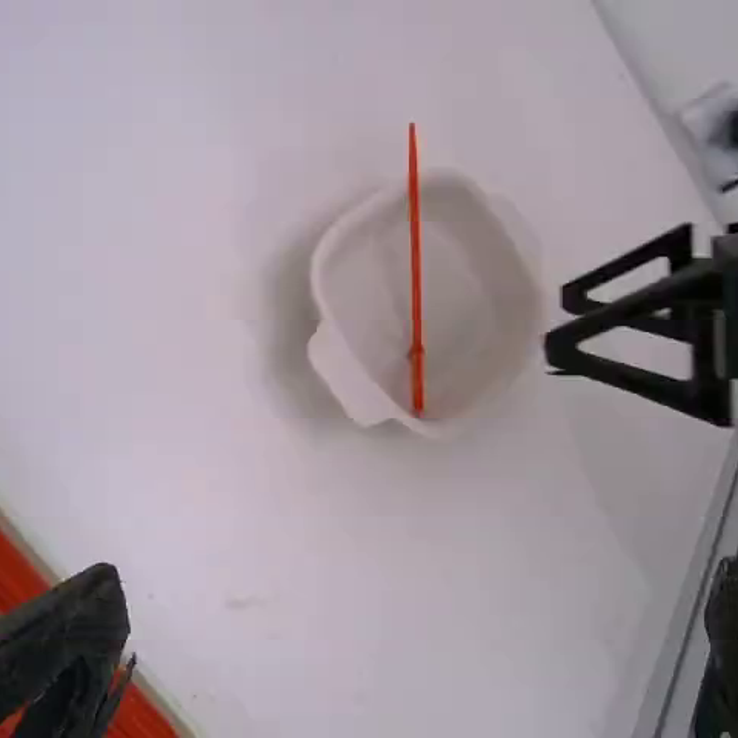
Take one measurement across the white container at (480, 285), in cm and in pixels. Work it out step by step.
Actual span ≈ 14.5 cm
Edge pixels: (347, 212), (494, 396)
Span in the image = √((494 − 347)² + (396 − 212)²) = 236 px
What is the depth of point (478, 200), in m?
0.434
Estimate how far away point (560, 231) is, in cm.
56.9
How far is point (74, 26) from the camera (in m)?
0.318
